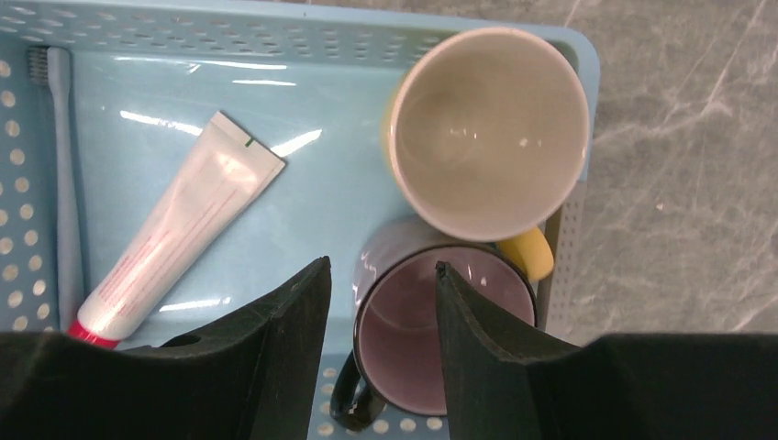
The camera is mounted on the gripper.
Measured against the claw, the grey toothbrush lies left.
The distance from the fingertips to the toothpaste is 131 mm.
Moving straight along its axis, the tool tip reaches the level of the tray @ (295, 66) after 136 mm.
For the fingers to line up with the tray, the hand should shift 54 mm to the left.
To be level with the grey toothbrush, the gripper must still advance 117 mm.
